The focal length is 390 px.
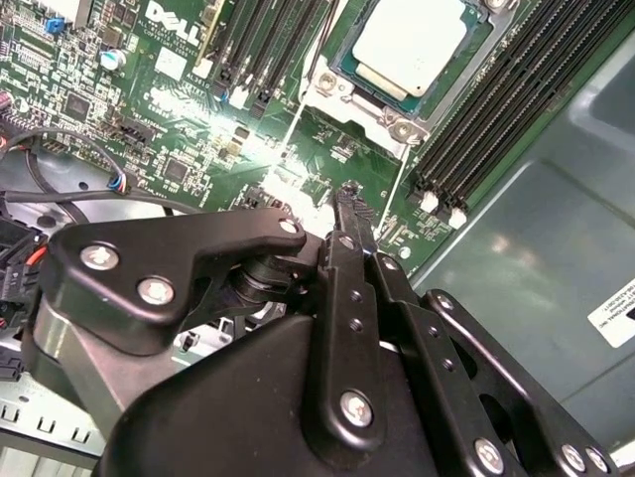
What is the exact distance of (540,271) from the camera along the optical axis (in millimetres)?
176

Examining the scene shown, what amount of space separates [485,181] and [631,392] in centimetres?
12.9

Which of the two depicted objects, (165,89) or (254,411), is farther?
(165,89)

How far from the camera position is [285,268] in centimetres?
11.4

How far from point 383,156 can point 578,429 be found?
0.158 meters

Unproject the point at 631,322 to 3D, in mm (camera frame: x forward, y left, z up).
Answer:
(132, -107, -30)

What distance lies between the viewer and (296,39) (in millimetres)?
187

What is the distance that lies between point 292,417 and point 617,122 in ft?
0.647

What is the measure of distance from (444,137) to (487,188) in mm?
42

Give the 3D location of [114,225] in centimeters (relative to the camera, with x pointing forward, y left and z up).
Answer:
(8.1, 4.2, 0.2)

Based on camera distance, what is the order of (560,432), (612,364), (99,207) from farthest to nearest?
1. (99,207)
2. (612,364)
3. (560,432)

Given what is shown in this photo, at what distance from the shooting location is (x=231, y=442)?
0.057m

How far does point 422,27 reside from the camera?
0.179m

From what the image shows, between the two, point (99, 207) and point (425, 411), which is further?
point (99, 207)

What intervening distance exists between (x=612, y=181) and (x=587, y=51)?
0.241 ft

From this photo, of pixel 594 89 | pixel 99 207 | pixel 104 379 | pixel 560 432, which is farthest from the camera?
pixel 99 207

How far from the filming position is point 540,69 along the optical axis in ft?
0.636

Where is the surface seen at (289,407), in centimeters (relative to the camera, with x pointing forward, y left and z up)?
(6.7, 0.5, -2.9)

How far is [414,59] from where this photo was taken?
186 mm

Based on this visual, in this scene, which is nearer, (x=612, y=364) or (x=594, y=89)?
(x=612, y=364)

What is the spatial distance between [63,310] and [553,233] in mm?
189

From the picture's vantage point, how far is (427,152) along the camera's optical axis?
217mm

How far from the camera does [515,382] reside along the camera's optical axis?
3.95 inches
